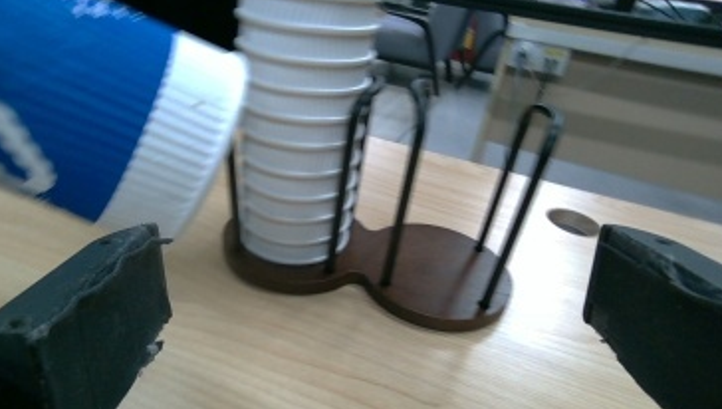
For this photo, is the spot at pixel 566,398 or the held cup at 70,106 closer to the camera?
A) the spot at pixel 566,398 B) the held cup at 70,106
B
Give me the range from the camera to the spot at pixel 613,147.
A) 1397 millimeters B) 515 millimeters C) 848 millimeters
A
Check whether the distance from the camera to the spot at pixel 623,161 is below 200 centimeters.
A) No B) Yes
B
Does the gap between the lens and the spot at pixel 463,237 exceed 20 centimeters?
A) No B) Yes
B
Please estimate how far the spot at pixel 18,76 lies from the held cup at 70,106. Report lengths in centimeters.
1.3 centimeters
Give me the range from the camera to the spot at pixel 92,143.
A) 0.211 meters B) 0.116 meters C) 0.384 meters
B
